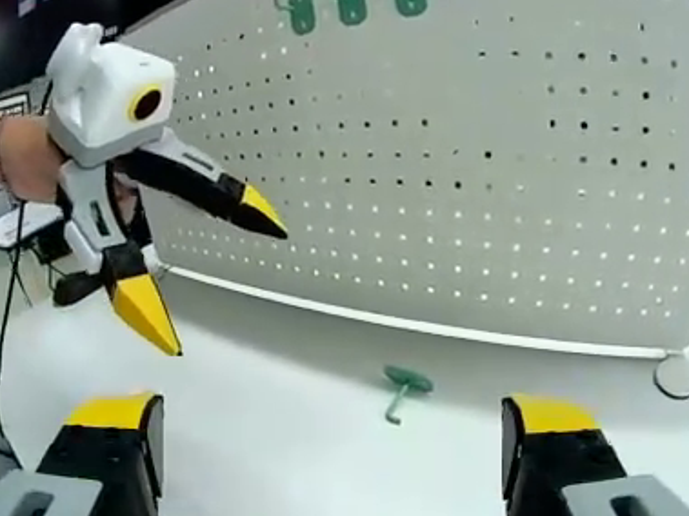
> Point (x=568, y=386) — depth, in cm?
About 28 cm.
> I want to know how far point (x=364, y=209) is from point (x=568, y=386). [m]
About 0.25 m.
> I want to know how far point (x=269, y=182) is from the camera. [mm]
About 397 mm.
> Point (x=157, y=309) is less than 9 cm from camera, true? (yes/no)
No.
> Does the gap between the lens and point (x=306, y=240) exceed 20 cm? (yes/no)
Yes.
